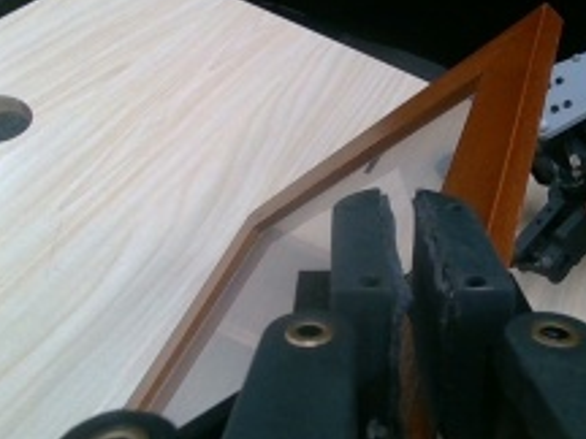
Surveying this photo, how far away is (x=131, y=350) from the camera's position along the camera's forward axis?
334mm

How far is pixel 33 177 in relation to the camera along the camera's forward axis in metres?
0.400

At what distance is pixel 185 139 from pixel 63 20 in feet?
0.562

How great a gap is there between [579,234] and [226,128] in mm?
262

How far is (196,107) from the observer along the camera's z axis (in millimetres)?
465

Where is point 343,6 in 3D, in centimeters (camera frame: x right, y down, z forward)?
(8.0, -33.6, 91.5)

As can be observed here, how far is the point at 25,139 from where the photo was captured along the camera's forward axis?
420mm

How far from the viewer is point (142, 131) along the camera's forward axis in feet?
1.448

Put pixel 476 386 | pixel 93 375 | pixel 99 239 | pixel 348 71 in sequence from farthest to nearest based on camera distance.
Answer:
pixel 348 71
pixel 99 239
pixel 93 375
pixel 476 386

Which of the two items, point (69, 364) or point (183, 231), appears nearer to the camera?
point (69, 364)

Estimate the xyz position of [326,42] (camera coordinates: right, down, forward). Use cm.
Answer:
(3.2, -16.6, 54.6)

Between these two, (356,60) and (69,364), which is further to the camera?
(356,60)

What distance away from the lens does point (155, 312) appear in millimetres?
350

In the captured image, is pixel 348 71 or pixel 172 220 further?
pixel 348 71

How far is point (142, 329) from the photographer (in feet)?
1.127

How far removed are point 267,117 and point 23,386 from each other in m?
0.255

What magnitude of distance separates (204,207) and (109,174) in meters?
0.069

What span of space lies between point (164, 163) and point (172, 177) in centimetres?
1.4

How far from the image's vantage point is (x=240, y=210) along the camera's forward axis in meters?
0.406

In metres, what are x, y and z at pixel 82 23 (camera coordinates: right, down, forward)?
(-0.177, -0.167, 0.511)

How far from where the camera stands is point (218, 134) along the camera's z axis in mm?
450

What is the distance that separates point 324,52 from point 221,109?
12.7 centimetres

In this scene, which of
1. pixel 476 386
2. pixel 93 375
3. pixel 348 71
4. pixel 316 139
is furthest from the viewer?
pixel 348 71
